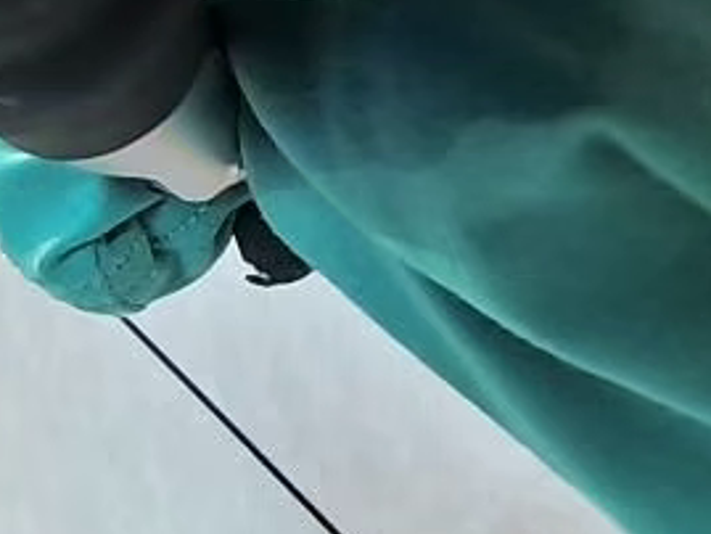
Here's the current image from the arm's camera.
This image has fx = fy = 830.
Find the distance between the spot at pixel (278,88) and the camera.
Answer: 9 cm
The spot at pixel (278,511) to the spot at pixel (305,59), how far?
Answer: 52 cm
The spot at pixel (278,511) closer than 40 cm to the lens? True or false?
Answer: false
